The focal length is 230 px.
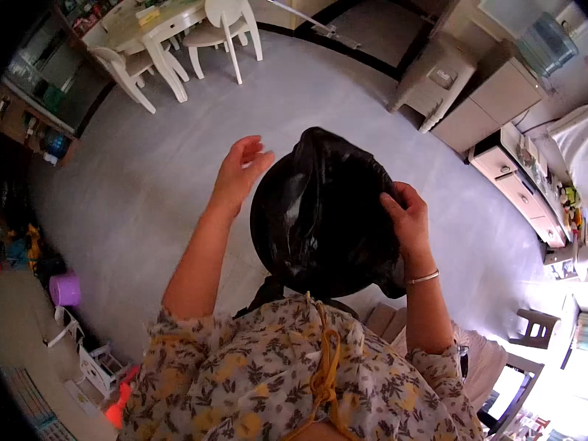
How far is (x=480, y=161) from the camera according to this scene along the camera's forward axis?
4.052 ft

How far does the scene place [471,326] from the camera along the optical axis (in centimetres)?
125.3

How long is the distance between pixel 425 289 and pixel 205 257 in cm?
33.1

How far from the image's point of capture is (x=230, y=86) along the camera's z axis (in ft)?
4.79

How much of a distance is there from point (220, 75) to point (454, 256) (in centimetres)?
223.5

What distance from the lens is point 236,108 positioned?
1.44 m

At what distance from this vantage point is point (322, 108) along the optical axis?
1.48 metres

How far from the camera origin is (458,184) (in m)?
1.33

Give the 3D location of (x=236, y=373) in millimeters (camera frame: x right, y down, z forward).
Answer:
(-60, 149, 179)

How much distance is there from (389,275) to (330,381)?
208 mm

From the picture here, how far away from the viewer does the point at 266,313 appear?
330mm

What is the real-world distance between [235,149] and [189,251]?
0.544ft

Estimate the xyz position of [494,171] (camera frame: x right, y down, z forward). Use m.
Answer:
(1.572, -0.408, 1.219)

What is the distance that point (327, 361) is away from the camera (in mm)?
187

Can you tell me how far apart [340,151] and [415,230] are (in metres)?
0.16

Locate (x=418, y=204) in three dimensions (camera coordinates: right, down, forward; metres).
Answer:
(0.197, -0.026, 0.318)

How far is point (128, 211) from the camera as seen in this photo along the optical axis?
128.8cm
